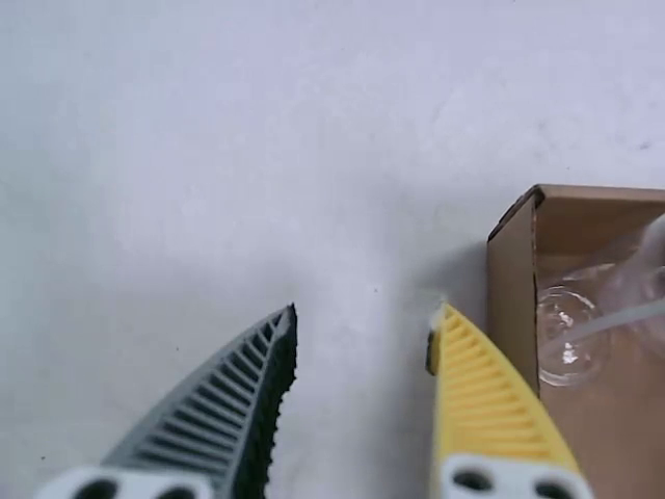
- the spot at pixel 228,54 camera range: 22 cm
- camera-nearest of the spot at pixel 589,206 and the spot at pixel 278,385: The spot at pixel 278,385
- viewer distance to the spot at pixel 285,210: 20 cm
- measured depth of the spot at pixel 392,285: 20 cm
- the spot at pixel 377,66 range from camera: 22 cm
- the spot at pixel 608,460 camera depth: 18 cm
